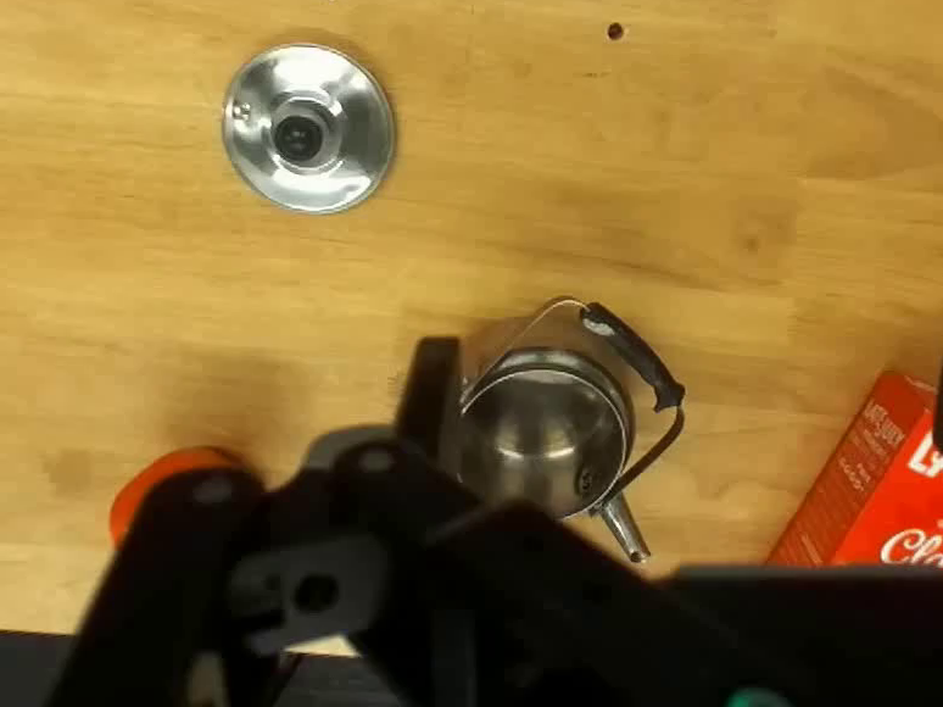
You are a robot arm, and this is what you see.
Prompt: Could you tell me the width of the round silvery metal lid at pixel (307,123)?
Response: 95 mm.

